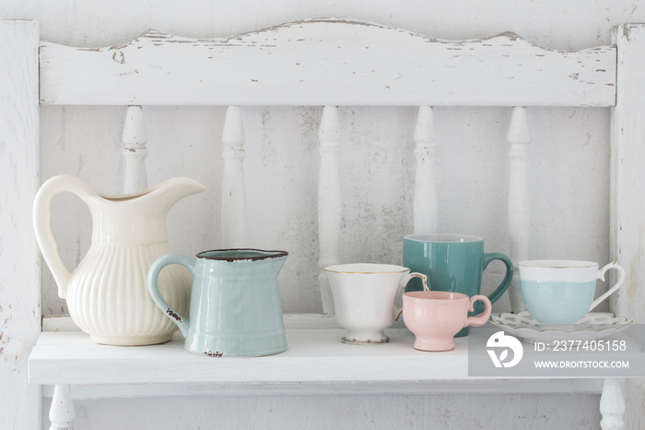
What's the distance from my viewpoint to the white ceramic pitcher at x=118, y=260? In cm, please. Answer in a sentence. Answer: The camera is separated from the white ceramic pitcher at x=118, y=260 by 107.0 cm.
How much distance separates the camera from the white scalloped saucer at x=560, y=331? In cm, please. Answer in a sentence. Answer: The estimated depth of the white scalloped saucer at x=560, y=331 from the camera is 107.9 cm.
How long would a straight line from the white ceramic pitcher at x=118, y=260 to the mint green pitcher at x=228, y=303 be? In cm, please. Answer in a sentence. Answer: The Euclidean distance from the white ceramic pitcher at x=118, y=260 to the mint green pitcher at x=228, y=303 measures 13.7 cm.
Give the depth of the light blue teacup at x=563, y=289 relative to the camera. In cm, please. Answer in a sentence. Answer: The range from the camera to the light blue teacup at x=563, y=289 is 108.0 cm.
Report the depth value at the mint green pitcher at x=228, y=303. In cm, please. Answer in a sentence. Answer: The range from the camera to the mint green pitcher at x=228, y=303 is 103.2 cm.
Estimate depth: the white painted wood plank at x=326, y=69. In cm, please. Answer in a sentence. Answer: The white painted wood plank at x=326, y=69 has a depth from the camera of 118.0 cm.
How far off is the spot at x=147, y=66 from whoever took this picture? In cm, please. Answer in a sentence. Answer: Looking through the camera, the spot at x=147, y=66 is about 116.7 cm away.
